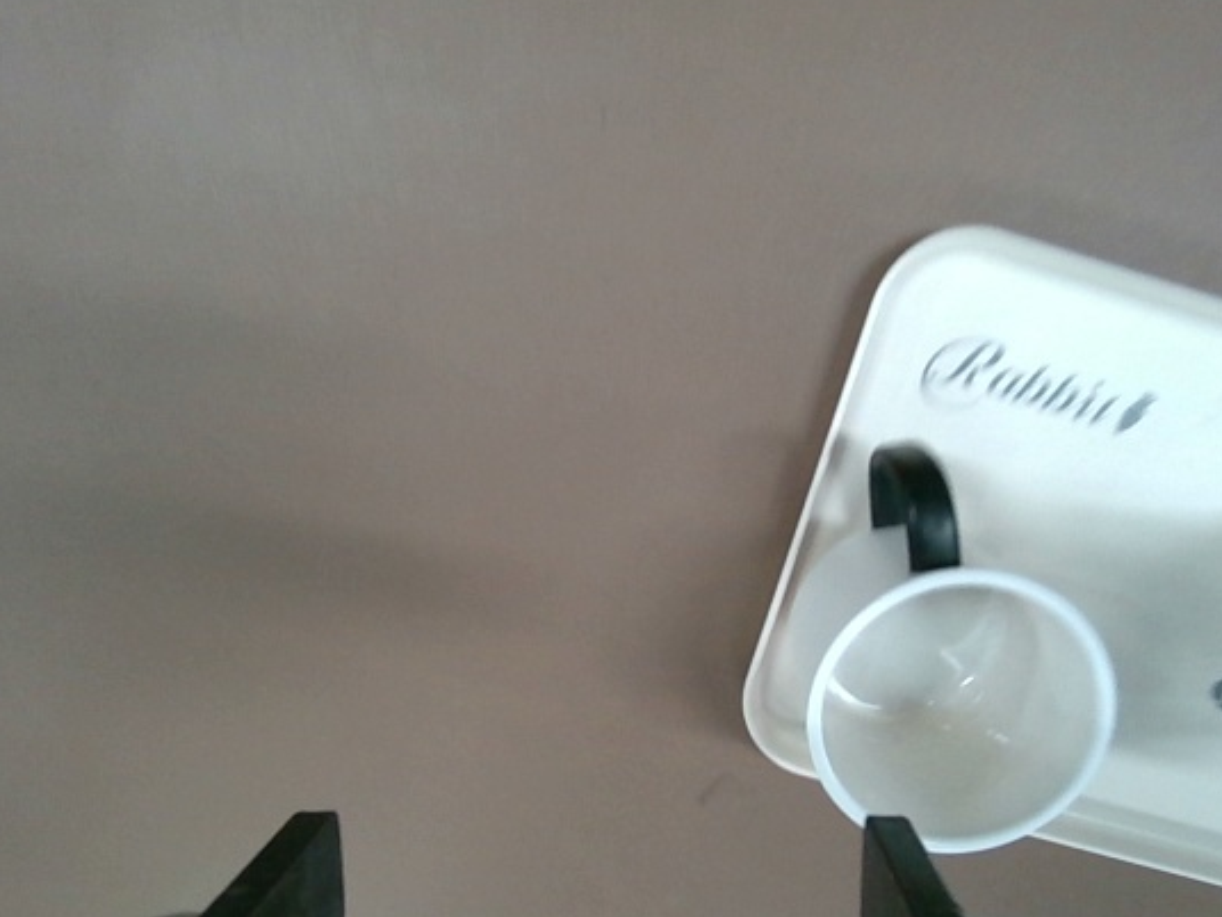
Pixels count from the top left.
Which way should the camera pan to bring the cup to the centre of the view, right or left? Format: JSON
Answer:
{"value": "right"}
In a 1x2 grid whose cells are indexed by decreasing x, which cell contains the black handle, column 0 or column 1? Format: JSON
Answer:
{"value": "column 0"}
